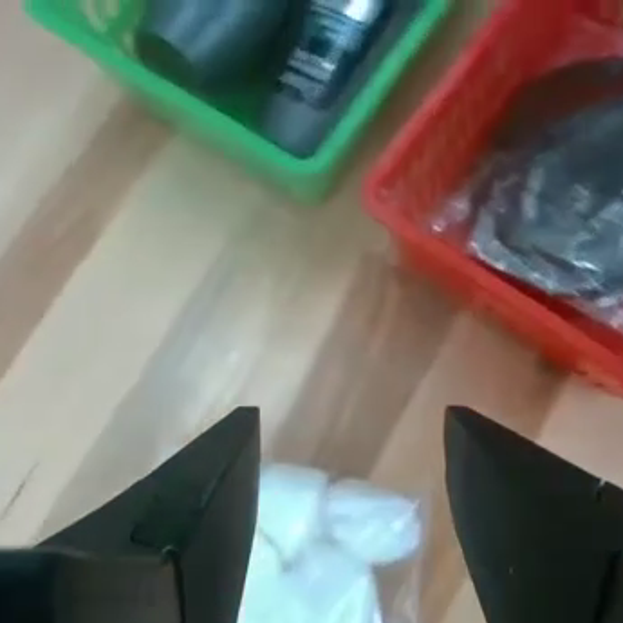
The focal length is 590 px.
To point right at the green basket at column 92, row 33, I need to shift 81 mm left and 82 mm up.
